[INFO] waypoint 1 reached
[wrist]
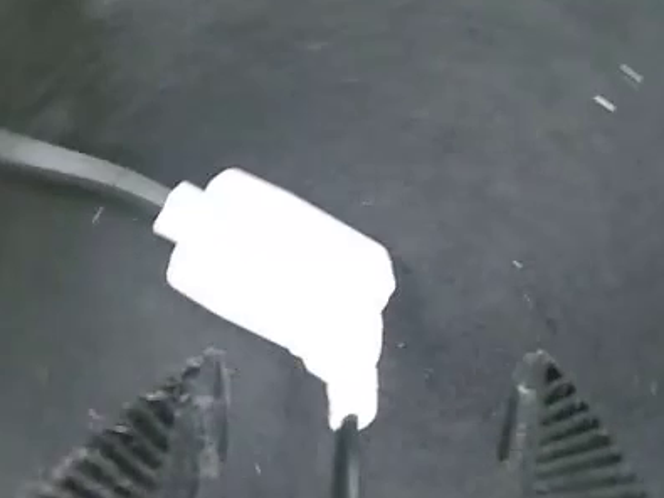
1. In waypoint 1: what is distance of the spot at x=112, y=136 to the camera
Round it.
0.19 m.
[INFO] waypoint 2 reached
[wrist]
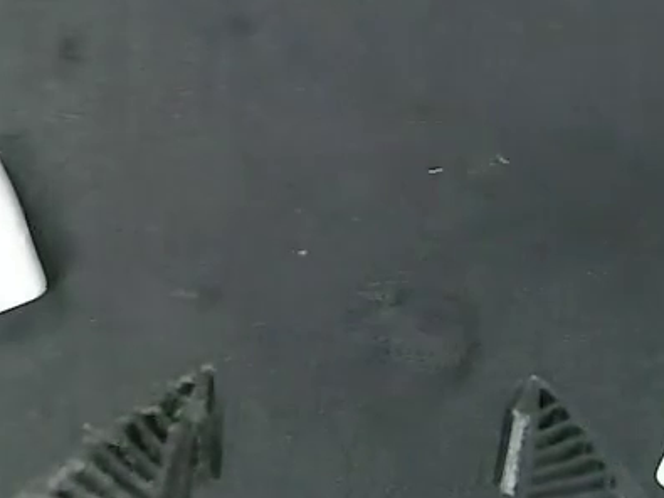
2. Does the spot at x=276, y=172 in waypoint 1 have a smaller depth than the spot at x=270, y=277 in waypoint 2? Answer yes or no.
Yes.
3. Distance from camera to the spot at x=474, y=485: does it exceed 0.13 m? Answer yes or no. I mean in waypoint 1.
Yes.
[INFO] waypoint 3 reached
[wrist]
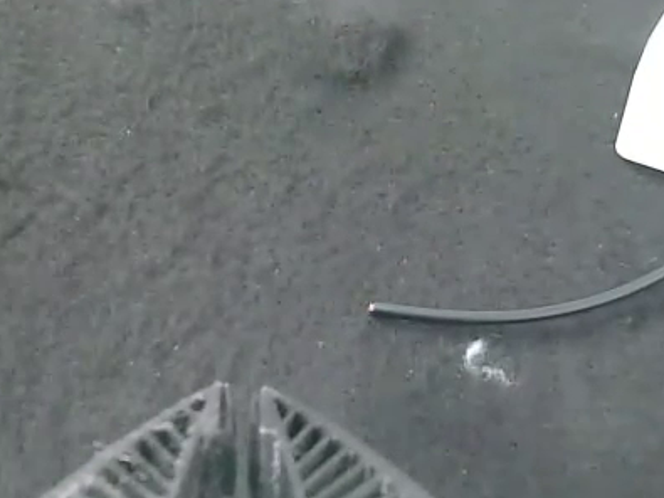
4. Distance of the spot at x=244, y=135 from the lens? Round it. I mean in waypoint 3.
0.21 m.
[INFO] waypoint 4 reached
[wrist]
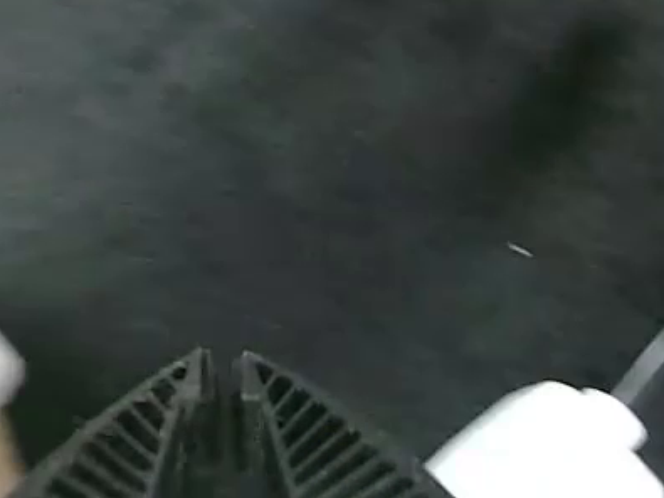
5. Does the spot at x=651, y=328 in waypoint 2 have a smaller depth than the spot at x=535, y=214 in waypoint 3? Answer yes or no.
No.
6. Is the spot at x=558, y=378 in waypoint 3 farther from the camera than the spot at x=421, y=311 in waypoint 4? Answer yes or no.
Yes.
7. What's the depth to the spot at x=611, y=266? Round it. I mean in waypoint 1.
0.21 m.
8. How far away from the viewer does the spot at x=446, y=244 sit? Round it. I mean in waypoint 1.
0.21 m.
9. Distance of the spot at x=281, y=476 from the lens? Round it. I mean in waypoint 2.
0.24 m.
